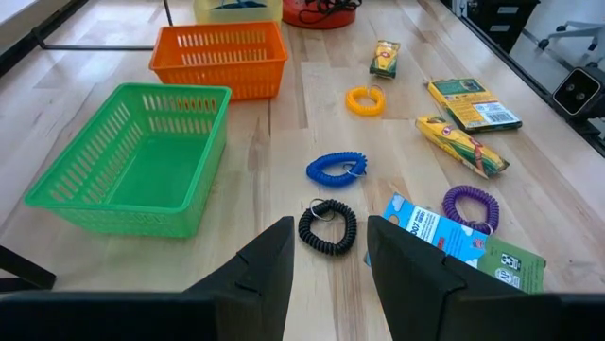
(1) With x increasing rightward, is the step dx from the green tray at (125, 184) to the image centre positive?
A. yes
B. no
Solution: A
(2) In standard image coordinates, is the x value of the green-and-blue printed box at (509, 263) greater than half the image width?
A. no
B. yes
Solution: B
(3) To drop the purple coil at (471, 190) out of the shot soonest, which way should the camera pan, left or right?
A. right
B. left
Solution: B
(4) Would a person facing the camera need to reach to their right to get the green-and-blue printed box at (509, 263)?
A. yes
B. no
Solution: B
